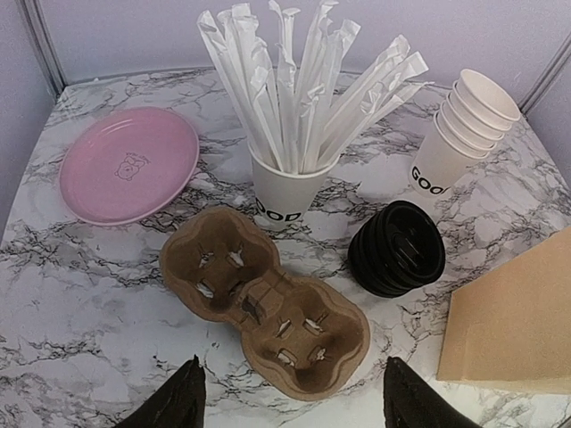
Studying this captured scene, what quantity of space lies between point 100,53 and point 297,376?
2.054 ft

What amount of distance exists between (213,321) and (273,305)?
5.5 cm

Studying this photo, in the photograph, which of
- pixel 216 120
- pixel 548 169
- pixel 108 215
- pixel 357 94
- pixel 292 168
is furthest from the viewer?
pixel 548 169

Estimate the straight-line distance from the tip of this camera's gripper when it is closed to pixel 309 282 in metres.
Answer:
0.187

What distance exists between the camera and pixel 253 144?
24.5cm

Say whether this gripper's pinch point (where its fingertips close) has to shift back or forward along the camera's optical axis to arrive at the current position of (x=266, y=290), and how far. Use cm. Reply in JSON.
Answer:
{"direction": "forward", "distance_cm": 17.5}

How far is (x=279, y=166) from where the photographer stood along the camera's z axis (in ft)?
0.811

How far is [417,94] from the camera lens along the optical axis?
55.3 centimetres

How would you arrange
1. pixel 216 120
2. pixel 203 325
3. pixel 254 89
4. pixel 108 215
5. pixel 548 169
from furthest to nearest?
pixel 548 169 → pixel 216 120 → pixel 108 215 → pixel 203 325 → pixel 254 89

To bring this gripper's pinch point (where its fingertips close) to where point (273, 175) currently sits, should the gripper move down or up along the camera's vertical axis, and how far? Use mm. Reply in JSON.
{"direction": "up", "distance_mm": 92}

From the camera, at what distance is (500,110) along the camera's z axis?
0.927 feet

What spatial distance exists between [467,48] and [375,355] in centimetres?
65.6

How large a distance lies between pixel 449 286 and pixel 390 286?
124mm

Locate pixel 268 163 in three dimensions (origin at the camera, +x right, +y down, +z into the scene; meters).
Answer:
(-0.019, -0.048, 0.254)

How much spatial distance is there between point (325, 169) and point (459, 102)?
18.2 cm

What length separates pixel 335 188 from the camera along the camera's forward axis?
39.3cm

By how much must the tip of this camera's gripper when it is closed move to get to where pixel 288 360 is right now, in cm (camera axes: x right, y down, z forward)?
(-0.4, 8.7, 18.5)

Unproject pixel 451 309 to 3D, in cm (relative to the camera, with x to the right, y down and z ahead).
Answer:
(19.3, 10.8, 31.8)

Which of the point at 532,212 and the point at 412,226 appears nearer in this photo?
the point at 412,226

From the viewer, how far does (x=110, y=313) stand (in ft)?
0.895

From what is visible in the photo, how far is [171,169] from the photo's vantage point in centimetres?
36.6

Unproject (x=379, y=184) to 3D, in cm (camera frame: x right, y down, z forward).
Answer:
(12.4, -5.1, 40.9)

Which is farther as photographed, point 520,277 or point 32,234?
point 32,234

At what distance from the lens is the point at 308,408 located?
25.7cm

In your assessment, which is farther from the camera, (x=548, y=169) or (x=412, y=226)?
(x=548, y=169)

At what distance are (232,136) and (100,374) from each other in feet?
1.142

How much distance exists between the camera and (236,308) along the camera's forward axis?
26.6 cm
